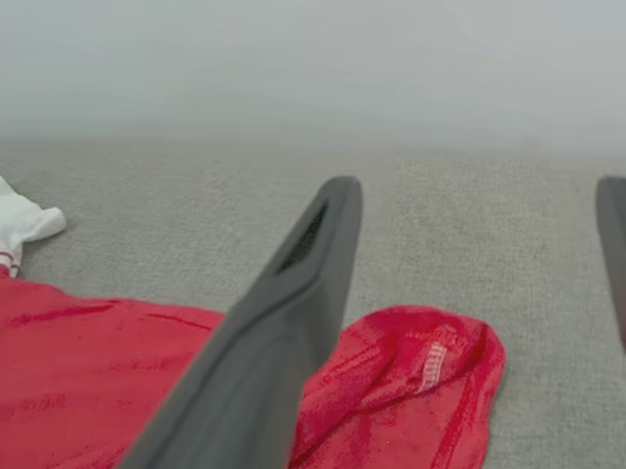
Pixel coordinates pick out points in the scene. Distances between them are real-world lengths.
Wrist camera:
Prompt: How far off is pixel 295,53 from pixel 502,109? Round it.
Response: 22 centimeters

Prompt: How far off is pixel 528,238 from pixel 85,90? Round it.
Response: 58 centimeters

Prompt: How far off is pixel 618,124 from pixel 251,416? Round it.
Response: 55 centimeters

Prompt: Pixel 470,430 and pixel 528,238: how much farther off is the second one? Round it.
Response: 9 centimeters

